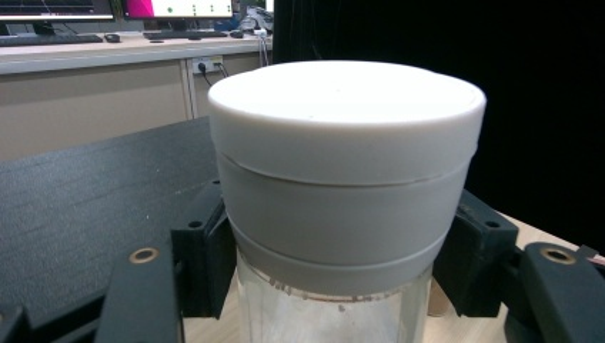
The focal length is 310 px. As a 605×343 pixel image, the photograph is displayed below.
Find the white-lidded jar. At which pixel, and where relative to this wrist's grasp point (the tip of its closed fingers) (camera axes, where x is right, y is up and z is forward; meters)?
[343,186], offset (-0.004, 0.004, -0.060)

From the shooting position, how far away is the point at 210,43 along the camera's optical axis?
1648mm

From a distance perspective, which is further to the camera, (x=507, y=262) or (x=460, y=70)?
(x=460, y=70)

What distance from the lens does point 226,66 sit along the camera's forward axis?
175.9 cm

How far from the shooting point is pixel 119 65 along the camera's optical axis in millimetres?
1395

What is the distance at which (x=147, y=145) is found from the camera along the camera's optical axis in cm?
27.8

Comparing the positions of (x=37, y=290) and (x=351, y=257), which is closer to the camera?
(x=351, y=257)

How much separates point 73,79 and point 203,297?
1.610m

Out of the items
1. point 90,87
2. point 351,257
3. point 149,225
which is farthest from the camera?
point 90,87

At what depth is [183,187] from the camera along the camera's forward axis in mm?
221

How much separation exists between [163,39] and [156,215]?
5.703 feet

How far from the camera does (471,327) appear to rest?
374mm

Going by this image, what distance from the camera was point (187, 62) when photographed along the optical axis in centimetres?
158.2

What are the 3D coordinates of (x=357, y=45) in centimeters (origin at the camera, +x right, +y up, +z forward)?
(24.9, 55.5, 135.8)

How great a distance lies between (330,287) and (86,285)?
0.455 feet

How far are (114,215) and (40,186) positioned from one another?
2.81 inches

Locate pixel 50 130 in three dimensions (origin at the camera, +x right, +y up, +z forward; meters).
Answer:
(-1.083, 0.175, 1.325)

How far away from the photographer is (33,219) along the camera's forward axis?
0.183 meters
